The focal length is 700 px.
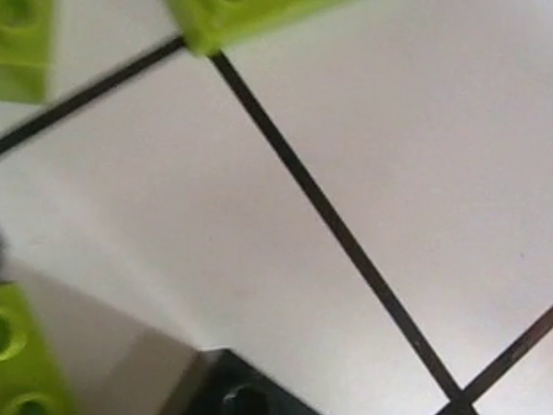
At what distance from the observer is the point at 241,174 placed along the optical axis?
0.15m

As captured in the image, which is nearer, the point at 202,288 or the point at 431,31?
the point at 202,288

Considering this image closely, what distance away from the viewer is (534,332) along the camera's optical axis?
0.17 m

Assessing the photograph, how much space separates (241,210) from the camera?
149 mm

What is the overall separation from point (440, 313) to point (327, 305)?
0.090 ft

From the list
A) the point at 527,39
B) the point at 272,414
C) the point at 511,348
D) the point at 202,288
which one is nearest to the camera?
the point at 272,414

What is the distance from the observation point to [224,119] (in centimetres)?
15.2

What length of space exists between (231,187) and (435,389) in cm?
6.2

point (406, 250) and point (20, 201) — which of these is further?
point (406, 250)

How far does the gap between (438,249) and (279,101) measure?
0.05 metres

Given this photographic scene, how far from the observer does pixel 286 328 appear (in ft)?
0.48

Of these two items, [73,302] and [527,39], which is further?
[527,39]

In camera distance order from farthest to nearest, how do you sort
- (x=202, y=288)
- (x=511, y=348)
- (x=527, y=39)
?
(x=527, y=39) > (x=511, y=348) > (x=202, y=288)

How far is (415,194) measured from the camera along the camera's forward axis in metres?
0.17

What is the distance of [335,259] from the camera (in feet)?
0.51

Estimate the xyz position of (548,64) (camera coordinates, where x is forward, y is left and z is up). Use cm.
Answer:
(18.8, -6.8, 3.6)

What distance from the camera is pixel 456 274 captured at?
16.4cm

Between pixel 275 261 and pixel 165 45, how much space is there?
2.06 inches

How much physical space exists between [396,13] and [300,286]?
72mm

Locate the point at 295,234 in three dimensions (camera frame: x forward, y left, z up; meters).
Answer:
(0.152, -0.004, -0.006)

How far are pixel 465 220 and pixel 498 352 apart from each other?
0.101 feet

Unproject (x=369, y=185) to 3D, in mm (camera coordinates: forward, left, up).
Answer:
(161, -20, 5)

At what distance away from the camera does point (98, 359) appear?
0.13 meters
